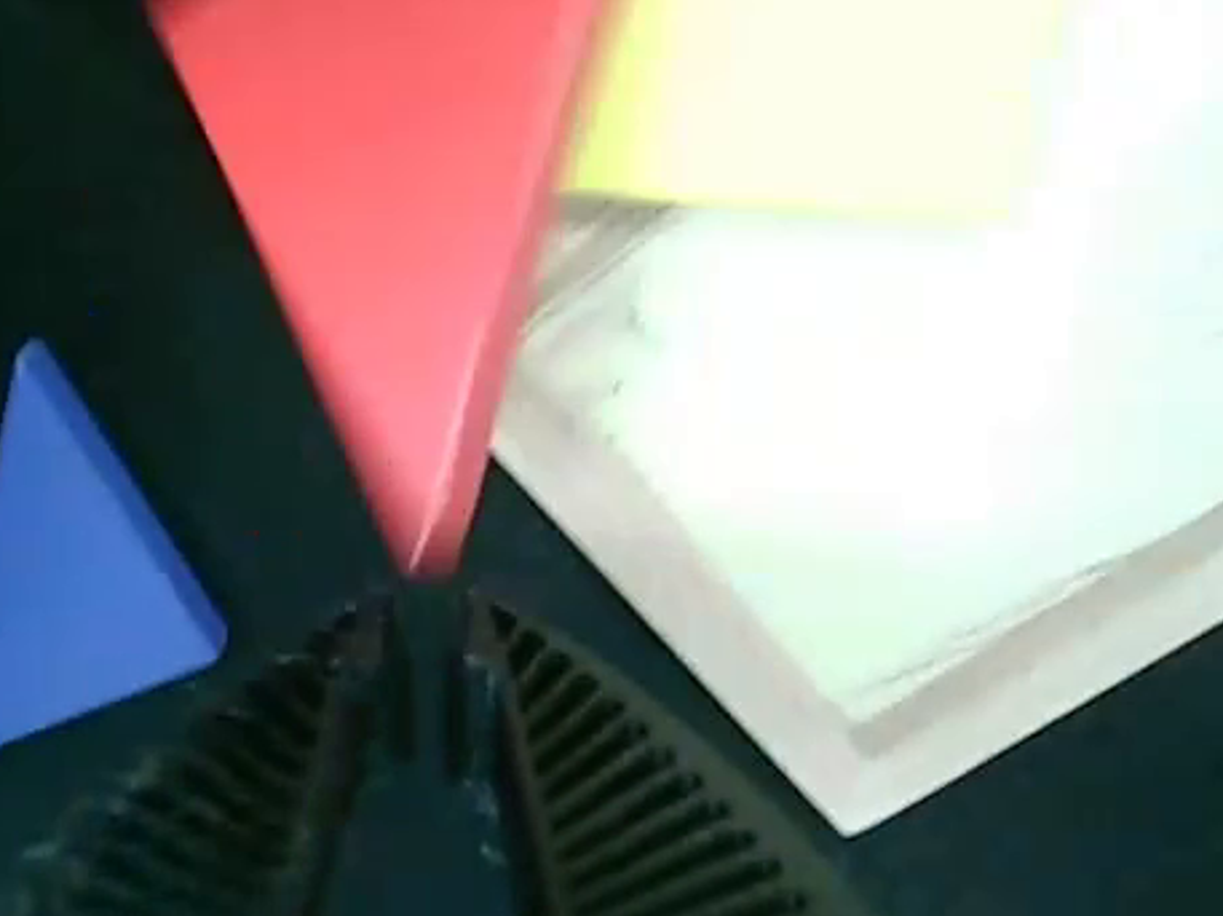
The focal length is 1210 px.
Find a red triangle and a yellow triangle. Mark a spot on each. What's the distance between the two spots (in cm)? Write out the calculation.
Red triangle: pixel (375, 44), depth ≈ 13.2 cm
Yellow triangle: pixel (833, 38), depth ≈ 13.5 cm
Offset in the image plane ≈ 5.0 cm
Depth offset = 13.5 − 13.2 = 0.3 cm
Distance = √(offset in the image plane² + depth offset²) = √(5.0² + 0.3²) = 5.0 cm
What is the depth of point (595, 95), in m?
0.138
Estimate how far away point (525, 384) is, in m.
0.154
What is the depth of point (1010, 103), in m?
0.137
